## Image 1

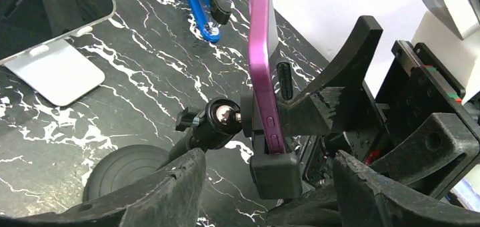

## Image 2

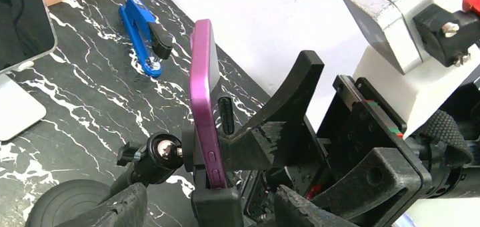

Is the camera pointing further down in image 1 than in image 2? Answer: Yes.
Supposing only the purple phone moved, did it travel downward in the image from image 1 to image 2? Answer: Yes.
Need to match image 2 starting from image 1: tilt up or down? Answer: Up.
